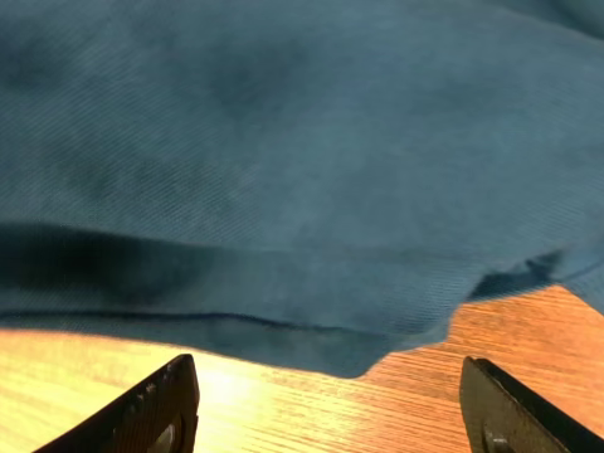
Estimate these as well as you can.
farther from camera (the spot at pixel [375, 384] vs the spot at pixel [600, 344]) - The spot at pixel [375, 384].
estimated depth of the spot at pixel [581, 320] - 162 mm.
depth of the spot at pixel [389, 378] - 205 mm.
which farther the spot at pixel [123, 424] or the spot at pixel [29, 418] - The spot at pixel [29, 418].
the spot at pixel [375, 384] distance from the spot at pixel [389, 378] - 9 mm.
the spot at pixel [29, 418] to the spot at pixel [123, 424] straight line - 364 mm.
